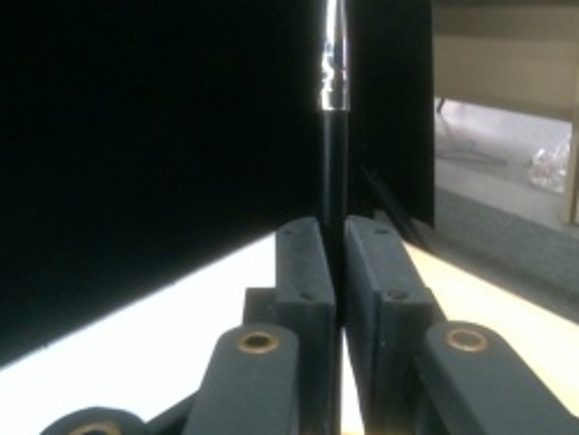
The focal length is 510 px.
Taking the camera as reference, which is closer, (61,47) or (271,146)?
(61,47)

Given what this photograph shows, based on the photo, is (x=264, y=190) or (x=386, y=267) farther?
(x=264, y=190)

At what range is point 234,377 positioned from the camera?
0.204ft

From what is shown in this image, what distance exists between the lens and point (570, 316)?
1541 mm

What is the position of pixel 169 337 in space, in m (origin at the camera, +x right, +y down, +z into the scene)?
(-0.101, 0.101, 0.423)

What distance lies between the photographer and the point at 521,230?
1710 mm

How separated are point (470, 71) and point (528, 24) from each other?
0.822 feet

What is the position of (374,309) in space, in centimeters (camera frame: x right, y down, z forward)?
(1.3, 1.4, 7.7)

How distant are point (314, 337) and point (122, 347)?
1.249 ft

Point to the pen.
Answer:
(332, 157)

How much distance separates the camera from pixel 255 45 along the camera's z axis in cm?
58.5

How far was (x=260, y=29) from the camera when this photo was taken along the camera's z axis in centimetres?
58.1

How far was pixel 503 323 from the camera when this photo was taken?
1.329ft

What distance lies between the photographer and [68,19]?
0.470 m

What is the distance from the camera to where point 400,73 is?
123.1 cm

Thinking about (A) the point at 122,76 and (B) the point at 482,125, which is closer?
(A) the point at 122,76

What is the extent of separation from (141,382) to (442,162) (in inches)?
79.33
